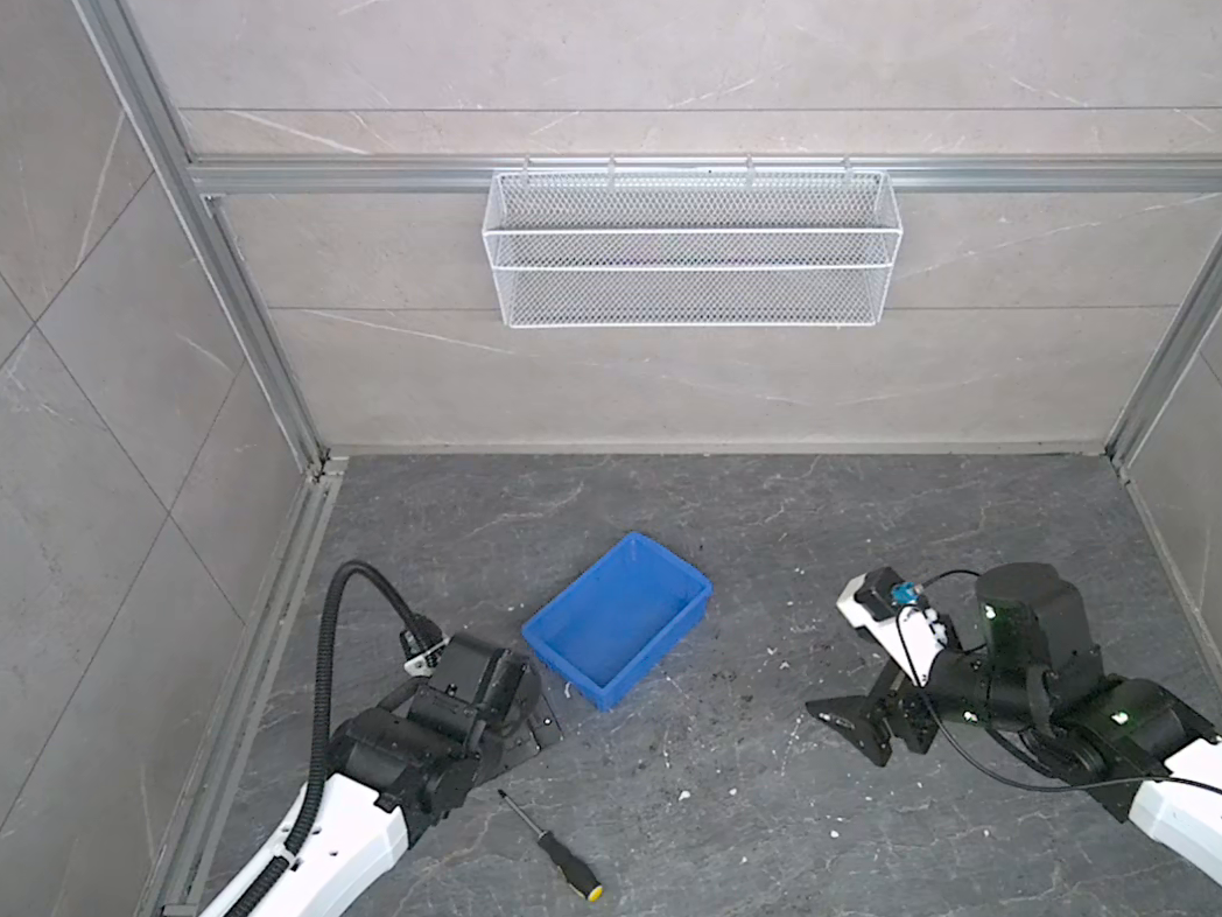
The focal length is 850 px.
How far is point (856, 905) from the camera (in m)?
0.836
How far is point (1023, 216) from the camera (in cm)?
99.6
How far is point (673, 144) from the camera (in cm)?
92.6
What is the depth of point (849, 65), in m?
0.865
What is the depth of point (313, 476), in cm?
126.6
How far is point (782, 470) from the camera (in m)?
1.219
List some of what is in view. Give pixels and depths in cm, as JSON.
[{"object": "white wire mesh basket", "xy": [556, 263], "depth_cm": 95.9}]
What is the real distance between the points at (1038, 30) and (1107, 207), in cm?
23.9
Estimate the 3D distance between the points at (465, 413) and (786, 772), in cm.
67.8
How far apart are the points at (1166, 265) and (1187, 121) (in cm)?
18.3
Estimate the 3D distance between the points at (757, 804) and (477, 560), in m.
0.476
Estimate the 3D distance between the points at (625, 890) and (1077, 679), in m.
0.492
